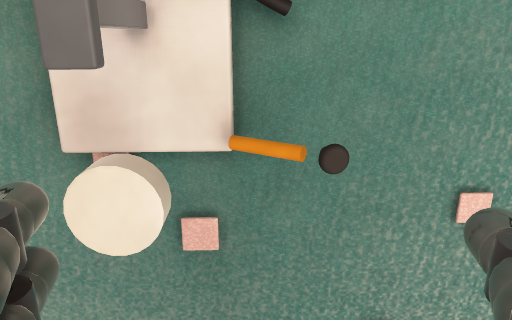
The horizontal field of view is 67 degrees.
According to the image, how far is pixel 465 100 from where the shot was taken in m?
0.279

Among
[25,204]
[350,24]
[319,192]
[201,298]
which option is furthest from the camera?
[201,298]

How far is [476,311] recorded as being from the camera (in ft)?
1.106

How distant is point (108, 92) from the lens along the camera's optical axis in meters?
0.255

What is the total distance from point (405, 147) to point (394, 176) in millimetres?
24

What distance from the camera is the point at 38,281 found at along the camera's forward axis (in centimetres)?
11.3

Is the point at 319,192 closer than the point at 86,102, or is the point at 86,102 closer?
the point at 86,102

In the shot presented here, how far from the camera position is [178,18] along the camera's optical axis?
24.2 cm

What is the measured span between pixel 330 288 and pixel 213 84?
0.647 ft

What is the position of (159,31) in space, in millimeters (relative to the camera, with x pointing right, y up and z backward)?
(-61, 81, -244)

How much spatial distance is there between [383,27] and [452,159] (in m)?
0.114

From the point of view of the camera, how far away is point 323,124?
28.3cm

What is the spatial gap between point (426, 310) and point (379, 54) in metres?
0.225

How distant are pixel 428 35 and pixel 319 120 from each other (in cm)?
9.3

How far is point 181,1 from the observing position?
23.9cm

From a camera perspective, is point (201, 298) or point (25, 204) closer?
point (25, 204)

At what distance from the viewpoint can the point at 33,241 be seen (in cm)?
30.8

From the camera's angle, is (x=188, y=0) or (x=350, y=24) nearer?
(x=188, y=0)

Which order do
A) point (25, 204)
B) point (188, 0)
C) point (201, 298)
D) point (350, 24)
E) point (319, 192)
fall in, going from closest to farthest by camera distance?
point (25, 204), point (188, 0), point (350, 24), point (319, 192), point (201, 298)

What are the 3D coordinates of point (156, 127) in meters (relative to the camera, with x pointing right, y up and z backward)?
(-0.068, 0.022, -0.263)

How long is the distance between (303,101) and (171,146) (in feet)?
0.325

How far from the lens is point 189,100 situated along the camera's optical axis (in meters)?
0.258

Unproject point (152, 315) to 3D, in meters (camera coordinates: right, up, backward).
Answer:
(-0.089, -0.134, -0.332)
